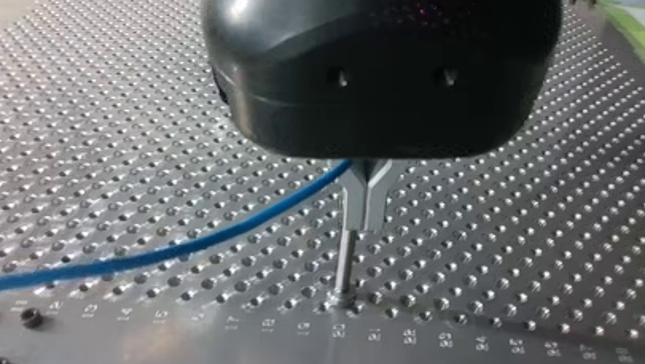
(1) Under 50cm from the camera, the surface at (357, 345)? (Y/N)
Solution: Y.
(2) Under 10cm from the camera, the post located at (344, 256)? (Y/N)
Solution: N.
(3) Under 20cm from the camera, the surface at (328, 337)? (Y/N)
Solution: N.
(4) Under 50cm from the camera, the surface at (422, 317)? (Y/N)
Solution: Y.
(5) Under 80cm from the camera, the surface at (220, 142)? (Y/N)
Solution: Y.
(6) Under 10cm from the camera, the surface at (441, 261)? (Y/N)
Solution: N.
(7) Is the surface at (629, 18) nearer than 100cm to the camera or not? (Y/N)
Solution: Y.
